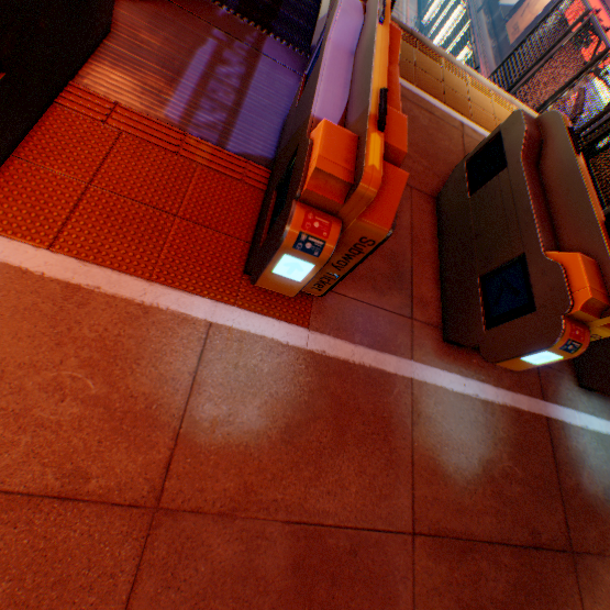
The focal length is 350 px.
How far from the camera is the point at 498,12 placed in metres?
25.7

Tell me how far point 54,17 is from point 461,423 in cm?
370

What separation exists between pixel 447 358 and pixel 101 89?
330 centimetres

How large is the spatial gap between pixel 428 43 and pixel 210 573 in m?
6.68

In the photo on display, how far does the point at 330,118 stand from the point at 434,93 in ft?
11.9

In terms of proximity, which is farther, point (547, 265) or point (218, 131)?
point (218, 131)

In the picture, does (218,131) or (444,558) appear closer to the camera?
(444,558)

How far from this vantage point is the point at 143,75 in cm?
270

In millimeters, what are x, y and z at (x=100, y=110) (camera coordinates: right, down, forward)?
(-1395, -1341, 2437)

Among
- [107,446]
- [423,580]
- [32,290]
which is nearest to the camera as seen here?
[107,446]

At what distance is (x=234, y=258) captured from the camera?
2.42m

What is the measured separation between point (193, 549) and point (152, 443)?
1.75ft

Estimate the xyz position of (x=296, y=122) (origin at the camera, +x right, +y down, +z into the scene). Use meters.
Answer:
(-0.05, -1.23, 2.33)

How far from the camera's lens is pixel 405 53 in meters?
4.65

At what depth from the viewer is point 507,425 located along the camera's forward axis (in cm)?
286

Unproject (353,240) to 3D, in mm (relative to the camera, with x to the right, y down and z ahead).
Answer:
(241, -322, 1702)

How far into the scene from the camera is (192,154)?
261 cm

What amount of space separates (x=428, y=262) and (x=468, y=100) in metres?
3.34

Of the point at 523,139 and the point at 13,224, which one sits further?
the point at 523,139

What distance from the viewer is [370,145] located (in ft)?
4.87

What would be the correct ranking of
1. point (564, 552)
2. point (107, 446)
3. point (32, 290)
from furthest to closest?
1. point (564, 552)
2. point (32, 290)
3. point (107, 446)

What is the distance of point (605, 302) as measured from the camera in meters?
1.95

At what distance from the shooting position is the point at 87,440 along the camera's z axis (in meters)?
1.76
